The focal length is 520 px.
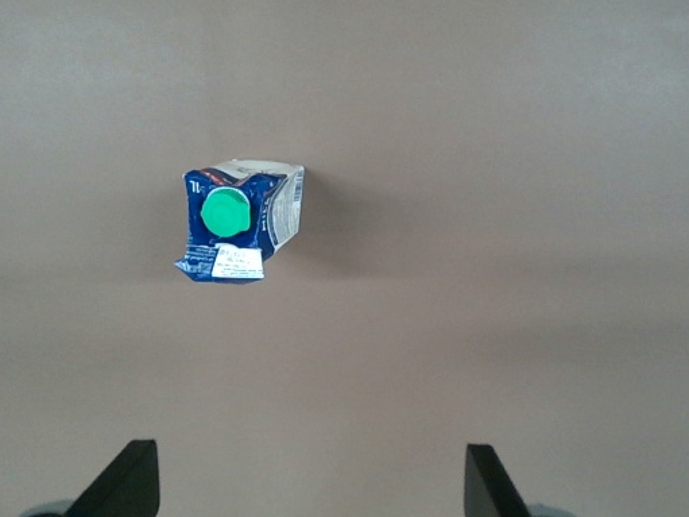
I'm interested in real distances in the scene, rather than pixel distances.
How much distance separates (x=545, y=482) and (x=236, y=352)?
40.4 cm

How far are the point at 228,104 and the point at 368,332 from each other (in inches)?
11.18

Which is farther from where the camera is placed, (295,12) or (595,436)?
(595,436)

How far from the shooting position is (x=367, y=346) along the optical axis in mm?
588

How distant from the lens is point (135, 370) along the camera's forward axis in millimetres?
601

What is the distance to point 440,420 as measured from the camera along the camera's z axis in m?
0.607

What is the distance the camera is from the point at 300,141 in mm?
537

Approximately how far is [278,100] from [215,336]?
267mm

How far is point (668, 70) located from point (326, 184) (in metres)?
0.359

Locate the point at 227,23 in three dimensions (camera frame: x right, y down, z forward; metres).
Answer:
(-0.115, -0.230, 0.513)

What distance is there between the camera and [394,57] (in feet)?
1.696

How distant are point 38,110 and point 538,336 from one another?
1.918 feet

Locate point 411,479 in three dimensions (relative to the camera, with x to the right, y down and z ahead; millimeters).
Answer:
(82, 269, 627)

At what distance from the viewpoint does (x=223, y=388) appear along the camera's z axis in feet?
1.980

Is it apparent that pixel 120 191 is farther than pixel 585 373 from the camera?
No

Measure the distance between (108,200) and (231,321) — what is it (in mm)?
184

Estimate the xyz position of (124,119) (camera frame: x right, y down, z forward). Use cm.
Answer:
(-22.5, -14.2, 53.6)

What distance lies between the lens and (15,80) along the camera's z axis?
529 mm

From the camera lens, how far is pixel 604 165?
0.536 m

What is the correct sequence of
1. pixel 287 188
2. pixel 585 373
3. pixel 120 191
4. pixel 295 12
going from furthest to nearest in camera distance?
pixel 585 373 > pixel 120 191 > pixel 295 12 > pixel 287 188

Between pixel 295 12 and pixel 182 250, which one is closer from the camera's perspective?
pixel 295 12

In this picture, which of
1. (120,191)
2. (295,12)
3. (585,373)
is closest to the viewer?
(295,12)

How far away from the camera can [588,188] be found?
54.2 centimetres
